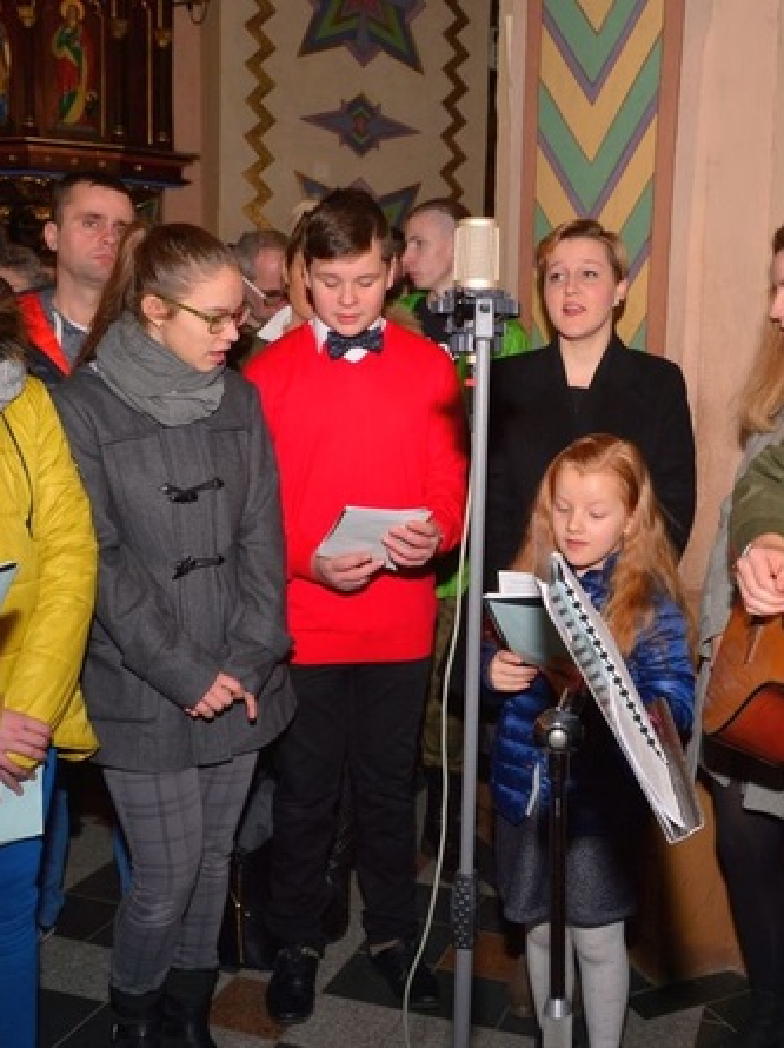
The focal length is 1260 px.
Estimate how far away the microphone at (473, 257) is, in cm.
184.6
